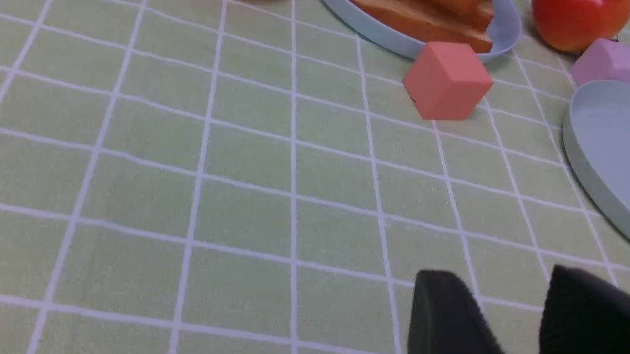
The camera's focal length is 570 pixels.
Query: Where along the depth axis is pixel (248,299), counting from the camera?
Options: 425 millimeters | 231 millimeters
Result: 231 millimeters
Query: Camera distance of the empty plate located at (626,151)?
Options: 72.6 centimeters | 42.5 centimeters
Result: 42.5 centimeters
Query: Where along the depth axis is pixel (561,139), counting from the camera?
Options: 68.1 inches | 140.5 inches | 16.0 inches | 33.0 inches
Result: 16.0 inches
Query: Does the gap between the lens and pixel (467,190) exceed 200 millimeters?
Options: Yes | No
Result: Yes
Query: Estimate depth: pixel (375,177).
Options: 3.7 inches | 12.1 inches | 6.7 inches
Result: 12.1 inches
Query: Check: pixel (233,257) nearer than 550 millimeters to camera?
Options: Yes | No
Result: Yes
